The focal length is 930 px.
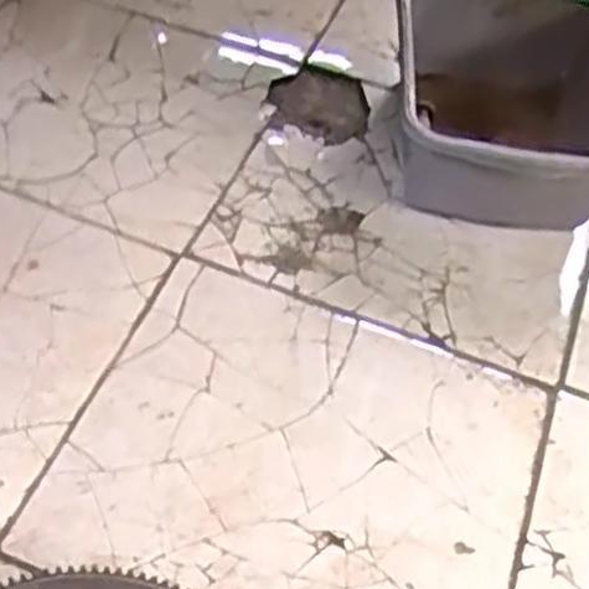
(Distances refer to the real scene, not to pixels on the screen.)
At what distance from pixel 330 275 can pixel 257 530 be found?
332 mm

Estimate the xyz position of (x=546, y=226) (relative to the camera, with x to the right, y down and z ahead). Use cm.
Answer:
(26.8, -6.8, 108.6)

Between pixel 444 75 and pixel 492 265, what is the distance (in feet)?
0.900

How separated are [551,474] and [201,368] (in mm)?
337

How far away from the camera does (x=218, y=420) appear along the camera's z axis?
2.829ft

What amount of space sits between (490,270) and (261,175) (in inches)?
11.06

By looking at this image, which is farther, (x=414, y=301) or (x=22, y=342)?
(x=414, y=301)

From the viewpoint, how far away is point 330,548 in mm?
791

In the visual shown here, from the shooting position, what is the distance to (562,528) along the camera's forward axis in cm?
84.0

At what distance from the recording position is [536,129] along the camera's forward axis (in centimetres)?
122.4

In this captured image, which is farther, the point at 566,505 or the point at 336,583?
the point at 566,505

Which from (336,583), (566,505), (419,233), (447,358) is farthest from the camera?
(419,233)

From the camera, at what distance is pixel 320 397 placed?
897 mm

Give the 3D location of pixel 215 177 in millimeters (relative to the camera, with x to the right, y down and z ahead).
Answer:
(-94, -132, 1099)

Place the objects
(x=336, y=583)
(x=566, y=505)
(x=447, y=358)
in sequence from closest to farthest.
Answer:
(x=336, y=583), (x=566, y=505), (x=447, y=358)

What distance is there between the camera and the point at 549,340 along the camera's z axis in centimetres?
99.7

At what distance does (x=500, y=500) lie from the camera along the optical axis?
0.853 meters

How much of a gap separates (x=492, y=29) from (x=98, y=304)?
58.9 centimetres

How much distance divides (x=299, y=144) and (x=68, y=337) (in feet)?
1.385

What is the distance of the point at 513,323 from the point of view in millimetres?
1005

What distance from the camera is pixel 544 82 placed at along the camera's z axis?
3.963 ft

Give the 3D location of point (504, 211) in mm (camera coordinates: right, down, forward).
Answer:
(221, -85, 1076)

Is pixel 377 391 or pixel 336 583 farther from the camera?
pixel 377 391
